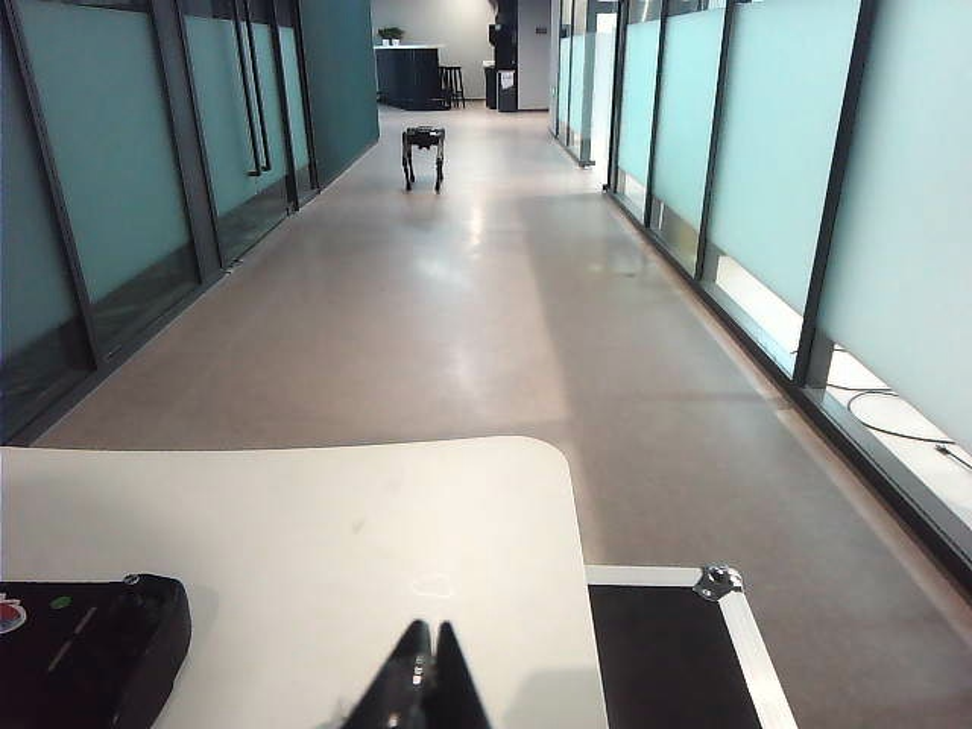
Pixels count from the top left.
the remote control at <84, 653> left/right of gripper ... Left
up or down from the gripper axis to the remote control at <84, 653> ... Down
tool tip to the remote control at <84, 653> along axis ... 160 mm
